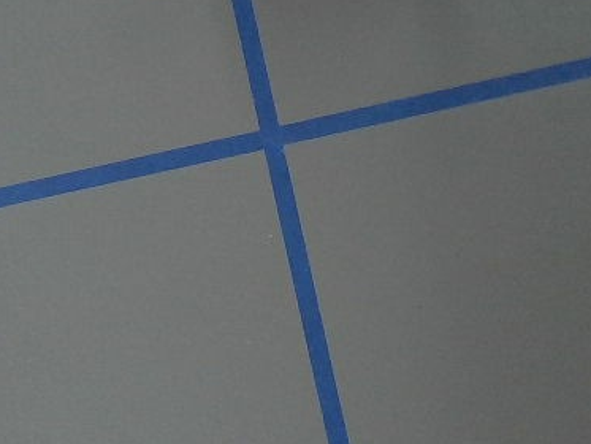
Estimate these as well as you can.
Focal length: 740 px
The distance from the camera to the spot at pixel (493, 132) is 0.387 metres.
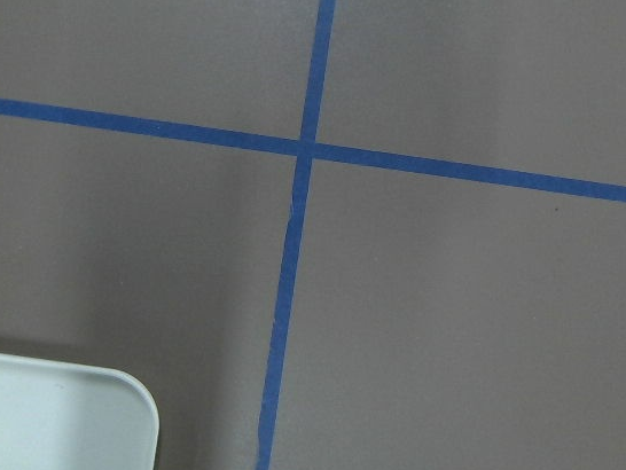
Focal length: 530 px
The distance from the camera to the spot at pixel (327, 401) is 0.333 metres.
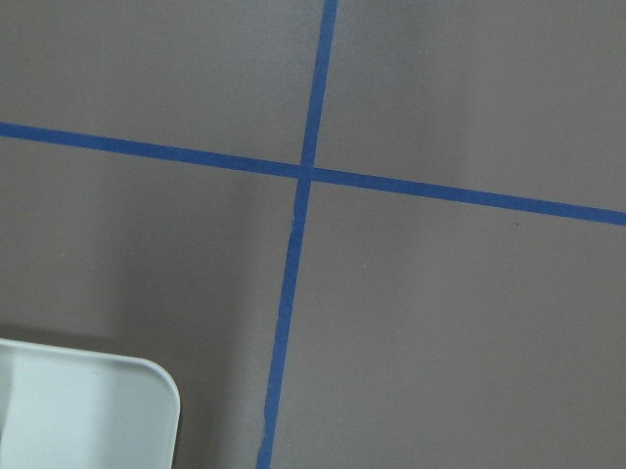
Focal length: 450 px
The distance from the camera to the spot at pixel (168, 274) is 0.332 metres.
